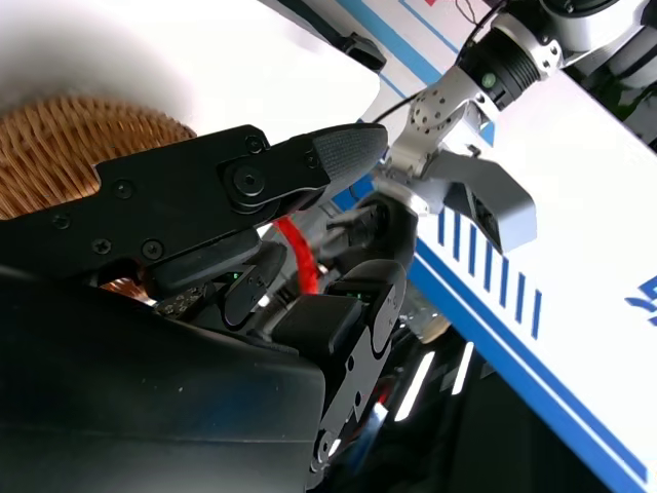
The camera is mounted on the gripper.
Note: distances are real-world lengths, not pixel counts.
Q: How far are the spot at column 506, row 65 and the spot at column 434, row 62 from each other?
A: The 3D distance between the spot at column 506, row 65 and the spot at column 434, row 62 comes to 85.7 cm.
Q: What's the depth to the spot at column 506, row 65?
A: The depth at the spot at column 506, row 65 is 31.6 cm.
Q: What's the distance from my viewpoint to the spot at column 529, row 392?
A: The camera is separated from the spot at column 529, row 392 by 120.7 cm.
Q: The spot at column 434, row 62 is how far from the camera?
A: The spot at column 434, row 62 lies at roughly 108.2 cm from the camera.
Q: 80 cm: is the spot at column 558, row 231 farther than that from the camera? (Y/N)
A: Y
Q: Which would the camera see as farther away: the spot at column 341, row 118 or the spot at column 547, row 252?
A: Checking the spot at column 341, row 118 against the spot at column 547, row 252, the farther from the camera turns out to be the spot at column 547, row 252.
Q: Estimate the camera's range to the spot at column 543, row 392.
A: Relative to the camera, the spot at column 543, row 392 sits at a depth of 118.8 cm.
